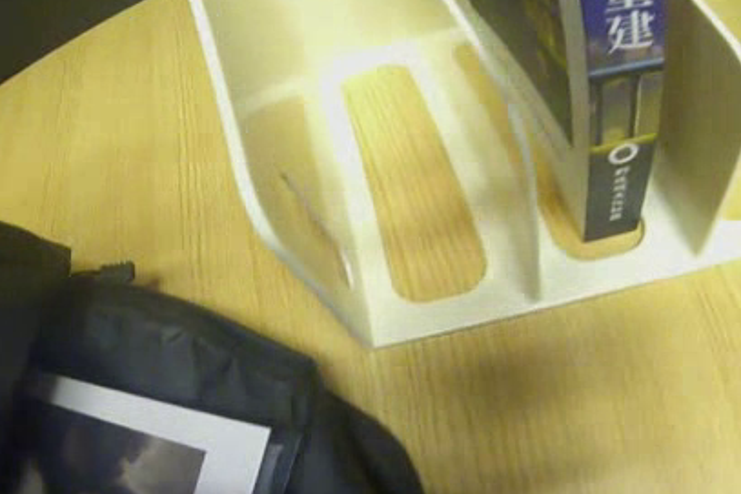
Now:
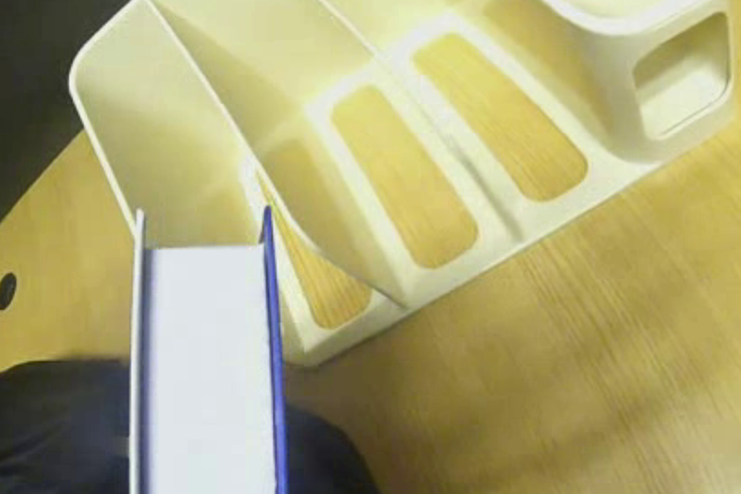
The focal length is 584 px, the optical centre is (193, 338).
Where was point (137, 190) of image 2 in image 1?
[223, 25]
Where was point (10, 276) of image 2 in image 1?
out of view
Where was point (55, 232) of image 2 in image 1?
[49, 112]
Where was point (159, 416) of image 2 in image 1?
moved
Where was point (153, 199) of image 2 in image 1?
[239, 48]
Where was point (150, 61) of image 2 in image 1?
out of view
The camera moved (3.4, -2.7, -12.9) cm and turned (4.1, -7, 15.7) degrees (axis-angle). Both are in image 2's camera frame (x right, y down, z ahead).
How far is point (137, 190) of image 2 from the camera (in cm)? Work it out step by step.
In image 1: (223, 25)
Lens distortion: too large to triangulate
Depth ≈ 33.9 cm
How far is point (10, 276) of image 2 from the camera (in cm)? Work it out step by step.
In image 1: out of view, so can't triangulate
Depth ≈ 74.5 cm
